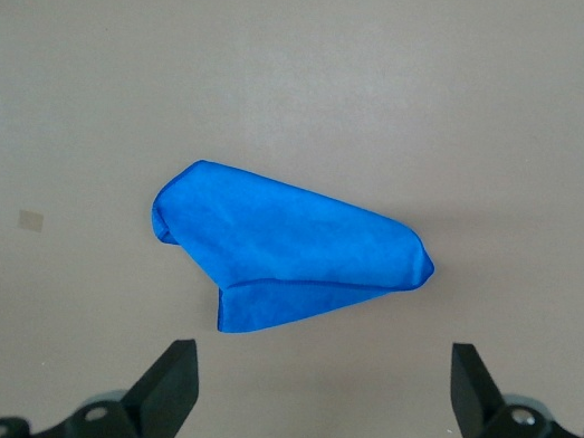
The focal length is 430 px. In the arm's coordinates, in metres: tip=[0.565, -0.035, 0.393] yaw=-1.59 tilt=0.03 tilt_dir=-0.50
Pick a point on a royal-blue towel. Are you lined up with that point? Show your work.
Royal-blue towel: pixel (290, 254)
Going straight down, the gripper lands at: (341, 214)
Error right in the picture ≈ -0.066 m
Error up in the picture ≈ -0.051 m
Picture right, in the arm's axes = (cos(yaw), sin(yaw)) = (cos(-1.59), sin(-1.59)) = (-0.019, -1.000)
Picture up, in the arm's axes = (-sin(yaw), cos(yaw)) = (1.000, -0.019)
Move = error right × picture right + error up × picture up = -0.066 × (-0.019, -1.000) + (-0.051) × (1.000, -0.019) = (-0.050, 0.067) m
Target = tip + move = (0.565, -0.035) + (-0.050, 0.067) = (0.515, 0.032) m
Distance to move = √((-0.050)² + 0.067²) = 0.084 m
Lined up (within 0.02 m)? 0.084 ≥ 0.02, so no
